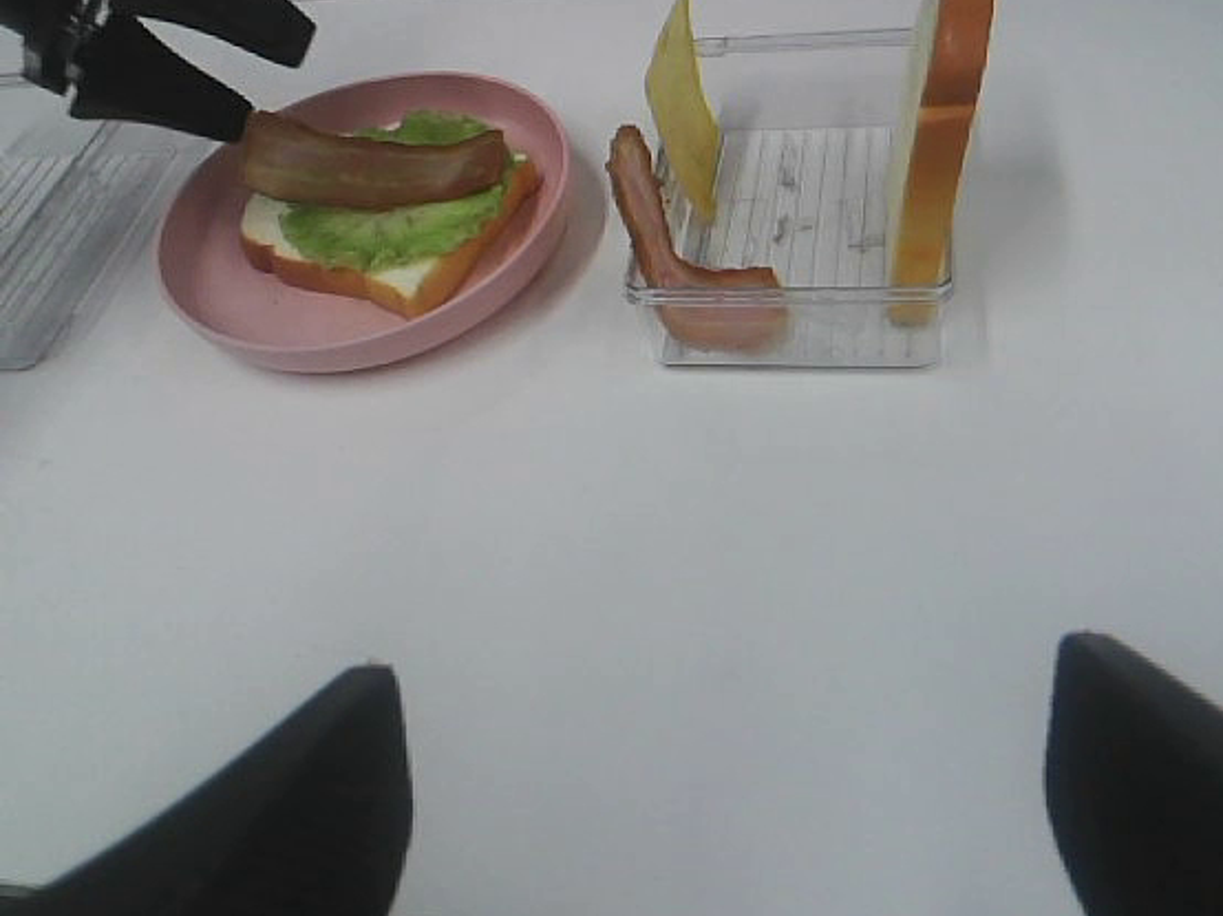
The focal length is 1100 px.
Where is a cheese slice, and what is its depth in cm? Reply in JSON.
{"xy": [685, 118], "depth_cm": 52.6}
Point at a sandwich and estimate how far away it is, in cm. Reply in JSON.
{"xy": [380, 215], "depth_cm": 53.2}
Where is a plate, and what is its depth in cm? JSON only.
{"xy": [281, 327], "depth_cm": 52.3}
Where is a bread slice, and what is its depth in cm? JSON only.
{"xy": [413, 288], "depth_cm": 50.2}
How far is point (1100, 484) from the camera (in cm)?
41.6
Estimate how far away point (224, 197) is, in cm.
58.1
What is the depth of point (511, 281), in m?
0.504
